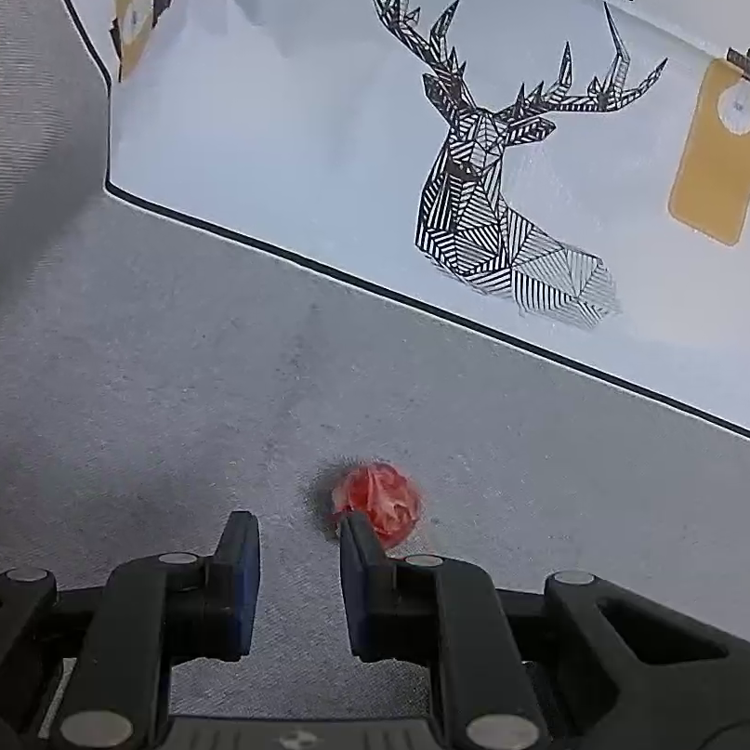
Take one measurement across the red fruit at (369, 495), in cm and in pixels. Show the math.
Real size ≈ 3.1 cm
Edges: (340, 479), (417, 522)
Size in the image = √((417 - 340)² + (522 - 479)²) = 88 px
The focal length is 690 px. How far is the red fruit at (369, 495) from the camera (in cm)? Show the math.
Distance = focal length · real size / size in the image = 690 · 3.1 / 88 = 24.3 cm
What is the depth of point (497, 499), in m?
0.275
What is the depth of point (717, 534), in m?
0.293
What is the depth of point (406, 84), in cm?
36.7
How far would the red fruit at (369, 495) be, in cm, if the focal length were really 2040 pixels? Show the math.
Distance = focal length · real size / size in the image = 2040 · 3.1 / 88 = 71.9 cm
